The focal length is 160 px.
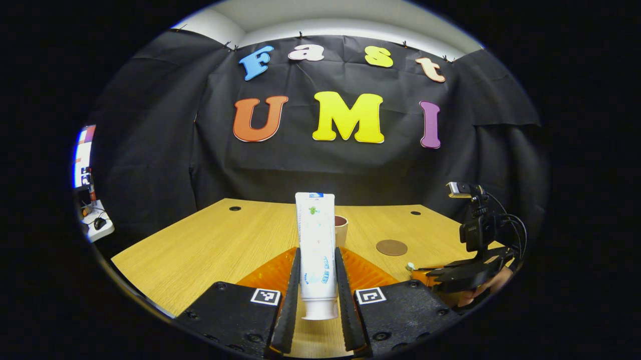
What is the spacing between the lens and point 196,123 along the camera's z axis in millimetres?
631

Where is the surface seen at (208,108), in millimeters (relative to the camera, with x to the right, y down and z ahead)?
(-605, -471, 636)

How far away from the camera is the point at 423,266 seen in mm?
271

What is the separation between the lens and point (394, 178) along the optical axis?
73.1 cm

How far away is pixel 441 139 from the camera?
2.151ft

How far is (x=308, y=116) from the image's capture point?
70.9cm

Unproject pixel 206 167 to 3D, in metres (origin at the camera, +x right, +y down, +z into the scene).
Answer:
(-0.591, -0.096, 0.696)

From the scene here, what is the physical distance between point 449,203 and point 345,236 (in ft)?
2.544

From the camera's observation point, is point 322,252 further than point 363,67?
No

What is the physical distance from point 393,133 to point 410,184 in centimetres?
30.9

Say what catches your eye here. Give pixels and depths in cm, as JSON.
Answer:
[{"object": "wooden desktop", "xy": [210, 245], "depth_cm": 32.3}, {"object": "white toothpaste tube", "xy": [315, 250], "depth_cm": 12.3}, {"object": "beige cup", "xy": [341, 229], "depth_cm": 33.7}, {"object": "round brown coaster", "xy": [391, 247], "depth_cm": 37.6}]

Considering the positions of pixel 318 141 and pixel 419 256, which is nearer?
pixel 419 256

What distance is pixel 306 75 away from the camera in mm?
677

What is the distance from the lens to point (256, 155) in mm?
718

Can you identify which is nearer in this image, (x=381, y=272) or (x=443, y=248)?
(x=381, y=272)

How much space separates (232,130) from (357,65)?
79.6 cm

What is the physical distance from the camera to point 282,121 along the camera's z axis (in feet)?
2.341

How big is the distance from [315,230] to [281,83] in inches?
34.97
